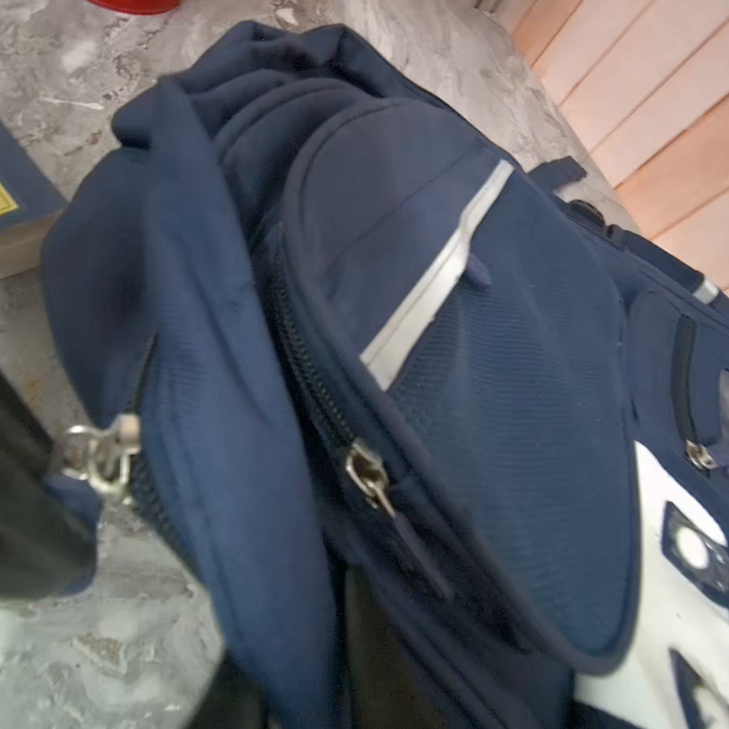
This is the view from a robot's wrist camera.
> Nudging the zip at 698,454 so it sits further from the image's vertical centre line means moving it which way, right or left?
right
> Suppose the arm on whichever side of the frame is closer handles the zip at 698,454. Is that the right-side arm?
yes
